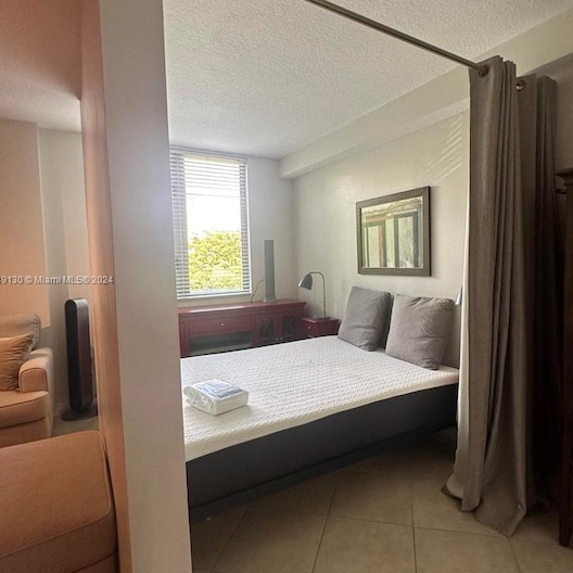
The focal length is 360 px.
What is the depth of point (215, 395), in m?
1.798
